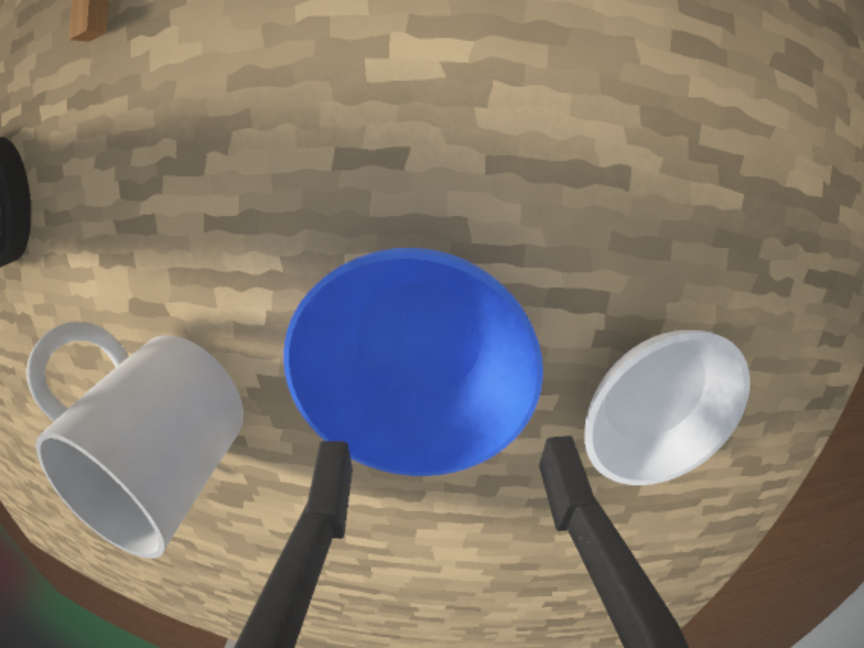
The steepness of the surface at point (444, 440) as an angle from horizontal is 62 deg.
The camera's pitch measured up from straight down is 25 deg.
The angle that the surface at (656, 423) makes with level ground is 0 deg.
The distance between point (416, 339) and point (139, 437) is 0.128 metres.
